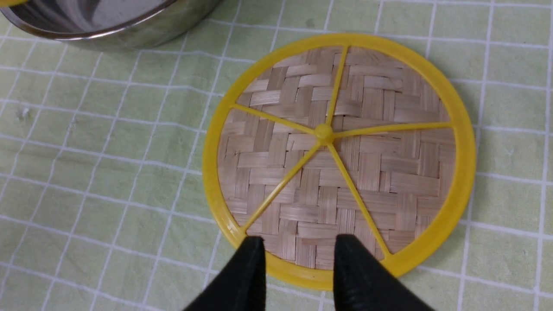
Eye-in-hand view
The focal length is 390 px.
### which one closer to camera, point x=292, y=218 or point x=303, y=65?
point x=292, y=218

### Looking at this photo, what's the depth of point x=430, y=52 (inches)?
13.7

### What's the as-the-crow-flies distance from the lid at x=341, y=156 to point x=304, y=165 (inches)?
1.2

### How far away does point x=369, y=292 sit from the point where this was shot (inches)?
3.2

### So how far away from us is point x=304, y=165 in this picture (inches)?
12.0

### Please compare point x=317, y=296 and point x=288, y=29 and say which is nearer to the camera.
point x=317, y=296

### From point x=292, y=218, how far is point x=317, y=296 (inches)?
2.5

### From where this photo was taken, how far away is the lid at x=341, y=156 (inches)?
11.8

